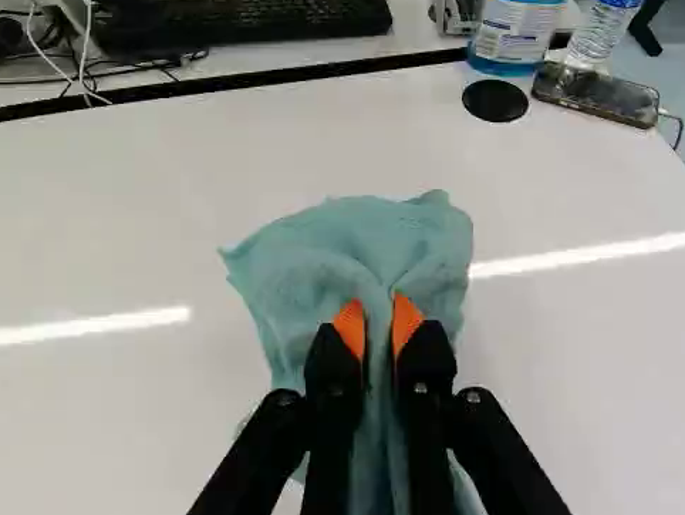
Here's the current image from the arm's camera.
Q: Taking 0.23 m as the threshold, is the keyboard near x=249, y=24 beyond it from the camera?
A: yes
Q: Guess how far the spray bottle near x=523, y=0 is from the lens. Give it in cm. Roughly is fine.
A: 38 cm or so.
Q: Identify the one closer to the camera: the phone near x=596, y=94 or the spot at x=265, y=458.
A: Should be the spot at x=265, y=458.
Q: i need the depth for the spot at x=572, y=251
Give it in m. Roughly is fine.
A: About 0.33 m.
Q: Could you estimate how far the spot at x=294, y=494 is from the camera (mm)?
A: Roughly 256 mm.
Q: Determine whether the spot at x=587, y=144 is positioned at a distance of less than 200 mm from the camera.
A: no
